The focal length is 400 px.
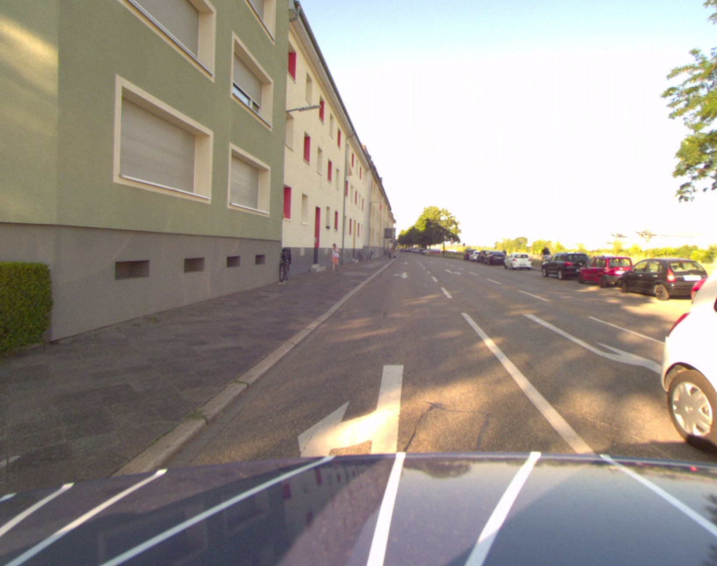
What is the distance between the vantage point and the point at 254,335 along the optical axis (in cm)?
761

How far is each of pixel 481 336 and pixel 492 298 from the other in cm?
595

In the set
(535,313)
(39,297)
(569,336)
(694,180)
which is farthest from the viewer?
(694,180)

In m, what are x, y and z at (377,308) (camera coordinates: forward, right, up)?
(10.86, 0.60, -0.67)

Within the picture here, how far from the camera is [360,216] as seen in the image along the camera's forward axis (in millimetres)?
40904

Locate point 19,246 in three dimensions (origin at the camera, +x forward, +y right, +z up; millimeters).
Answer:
(5639, -4313, 493)

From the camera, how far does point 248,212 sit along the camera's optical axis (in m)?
12.0

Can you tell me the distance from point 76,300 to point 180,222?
2.80 m

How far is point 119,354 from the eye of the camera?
6165 mm

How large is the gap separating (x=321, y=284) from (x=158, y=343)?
10024mm

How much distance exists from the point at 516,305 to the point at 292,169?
10.9m

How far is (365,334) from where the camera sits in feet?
25.3

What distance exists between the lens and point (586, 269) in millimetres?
19242

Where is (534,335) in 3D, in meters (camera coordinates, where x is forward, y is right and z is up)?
(7.32, 3.39, -0.99)

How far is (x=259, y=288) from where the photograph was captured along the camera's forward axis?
13.4 metres

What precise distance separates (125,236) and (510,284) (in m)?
16.2

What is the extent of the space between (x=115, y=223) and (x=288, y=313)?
13.8 feet

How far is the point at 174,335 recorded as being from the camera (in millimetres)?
7316

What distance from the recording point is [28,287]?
17.5ft

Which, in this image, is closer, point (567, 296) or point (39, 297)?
point (39, 297)

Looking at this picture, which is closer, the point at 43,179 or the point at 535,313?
the point at 43,179

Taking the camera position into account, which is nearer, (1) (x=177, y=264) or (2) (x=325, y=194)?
(1) (x=177, y=264)

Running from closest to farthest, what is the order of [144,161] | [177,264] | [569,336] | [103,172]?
[103,172]
[569,336]
[144,161]
[177,264]
